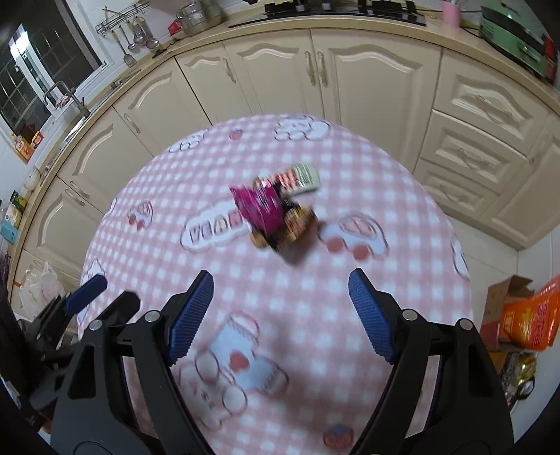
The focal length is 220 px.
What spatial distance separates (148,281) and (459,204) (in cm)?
108.0

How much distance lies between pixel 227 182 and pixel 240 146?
0.064 meters

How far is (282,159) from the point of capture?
26.2 cm

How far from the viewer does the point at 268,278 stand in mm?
193

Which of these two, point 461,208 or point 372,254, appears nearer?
point 372,254

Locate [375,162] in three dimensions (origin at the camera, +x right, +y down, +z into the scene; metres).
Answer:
(0.107, -0.061, 0.227)

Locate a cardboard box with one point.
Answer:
[501,297]

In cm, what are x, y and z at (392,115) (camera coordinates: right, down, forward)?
(38.1, -34.3, 61.3)

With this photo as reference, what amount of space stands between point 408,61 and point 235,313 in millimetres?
700

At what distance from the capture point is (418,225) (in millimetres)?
180

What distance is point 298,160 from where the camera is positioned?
10.01 inches

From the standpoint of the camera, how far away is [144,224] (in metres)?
0.272

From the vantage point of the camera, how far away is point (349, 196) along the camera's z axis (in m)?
0.215

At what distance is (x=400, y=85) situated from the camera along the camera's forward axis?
1.639ft

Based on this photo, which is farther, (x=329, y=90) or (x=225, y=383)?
(x=329, y=90)

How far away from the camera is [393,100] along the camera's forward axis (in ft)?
1.849

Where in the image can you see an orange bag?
(531,319)

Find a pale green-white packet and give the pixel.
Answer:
[303, 179]

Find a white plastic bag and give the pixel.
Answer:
(42,284)

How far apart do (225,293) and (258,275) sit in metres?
0.038

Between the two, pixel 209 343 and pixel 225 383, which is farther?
pixel 209 343
